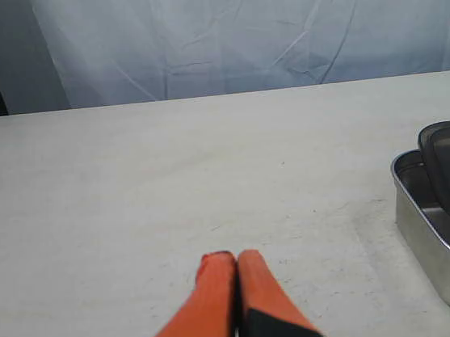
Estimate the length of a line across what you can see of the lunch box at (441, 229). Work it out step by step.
Physical span ≈ 15.1 cm
Edge pixels: (441, 122), (441, 297)
Span in the image = 297 - 122 = 175 px
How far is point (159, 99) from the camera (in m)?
0.710
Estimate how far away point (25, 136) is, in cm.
59.9
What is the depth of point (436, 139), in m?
0.346
